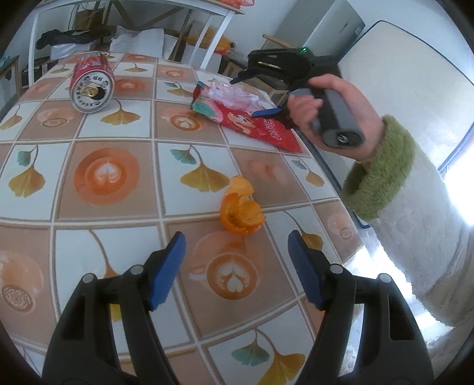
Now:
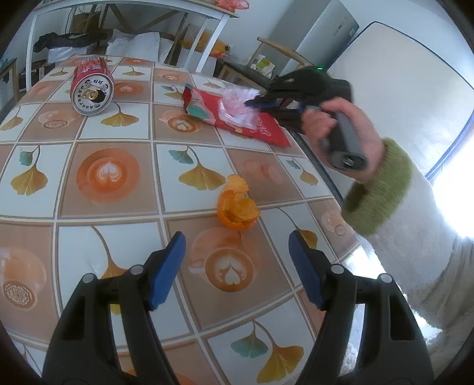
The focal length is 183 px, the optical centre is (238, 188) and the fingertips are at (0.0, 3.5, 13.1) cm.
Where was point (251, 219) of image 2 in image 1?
[256, 224]
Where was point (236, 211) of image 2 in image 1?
[240, 215]
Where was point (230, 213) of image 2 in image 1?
[234, 218]
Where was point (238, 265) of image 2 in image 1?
[241, 271]
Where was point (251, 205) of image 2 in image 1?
[256, 209]
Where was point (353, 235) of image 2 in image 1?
[357, 238]
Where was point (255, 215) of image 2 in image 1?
[261, 220]
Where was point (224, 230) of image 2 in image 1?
[227, 235]
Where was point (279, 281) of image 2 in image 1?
[283, 288]
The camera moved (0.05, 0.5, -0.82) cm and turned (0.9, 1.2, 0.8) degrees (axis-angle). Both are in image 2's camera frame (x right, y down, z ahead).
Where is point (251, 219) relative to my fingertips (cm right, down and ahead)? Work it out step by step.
Same point in image 1: (256, 224)
Lens distortion: small
Corrected for the turn = (256, 224) rotated by (-0.9, -1.2, -0.8) degrees = (253, 227)
Parallax in y = 227 - 219 = 8 px, too small to triangulate
Estimated depth ~ 15.8 cm
Right of the camera = (x - centre x) * depth / focal length = (251 - 238) * 15.8 / 183 = 1.1 cm
Down from the camera = (y - centre y) * depth / focal length = (219 - 188) * 15.8 / 183 = 2.7 cm
From the fingertips = (right, down, depth) - fingertips = (1.1, 2.7, 15.8) - (0.0, 3.5, 13.1) = (1.1, -0.8, 2.7) cm
Would the fingertips close on that exact spot? no
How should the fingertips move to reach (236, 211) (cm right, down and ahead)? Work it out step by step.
Same point in image 1: (240, 215)
Lens distortion: small
Corrected for the turn = (240, 215) rotated by (-0.9, -1.2, -0.8) degrees = (237, 218)
Parallax in y = 218 - 211 = 7 px, too small to triangulate
Estimated depth ~ 15.5 cm
Right of the camera = (x - centre x) * depth / focal length = (236 - 238) * 15.5 / 183 = -0.2 cm
Down from the camera = (y - centre y) * depth / focal length = (211 - 188) * 15.5 / 183 = 1.9 cm
From the fingertips = (right, down, depth) - fingertips = (-0.2, 1.9, 15.5) - (0.0, 3.5, 13.1) = (-0.2, -1.6, 2.4) cm
Would the fingertips close on that exact spot? no
